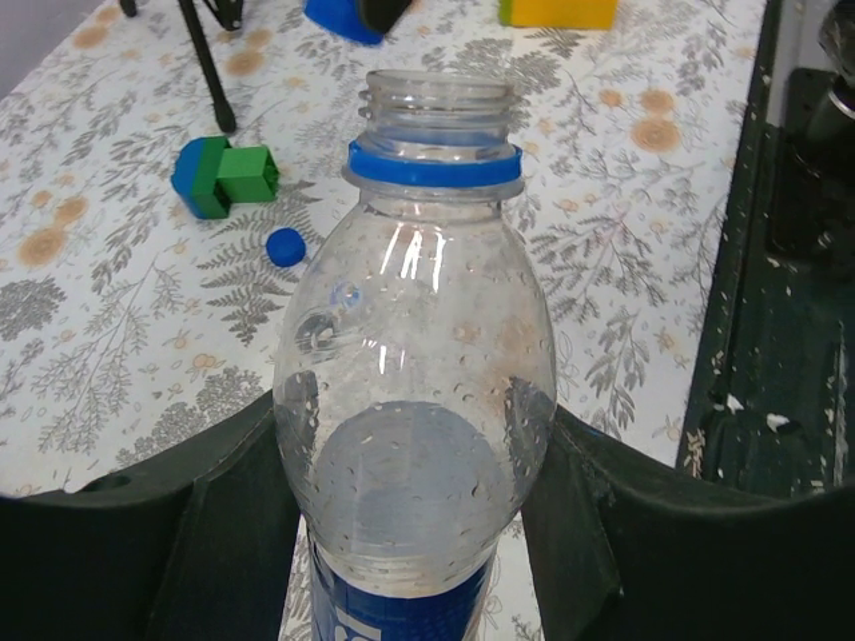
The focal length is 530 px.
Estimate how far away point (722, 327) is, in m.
0.358
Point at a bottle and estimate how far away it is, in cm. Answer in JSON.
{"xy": [414, 381], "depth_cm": 8.7}
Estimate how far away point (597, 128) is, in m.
0.447
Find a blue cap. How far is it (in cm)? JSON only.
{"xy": [286, 246], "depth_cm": 40.6}
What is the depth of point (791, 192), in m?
0.394
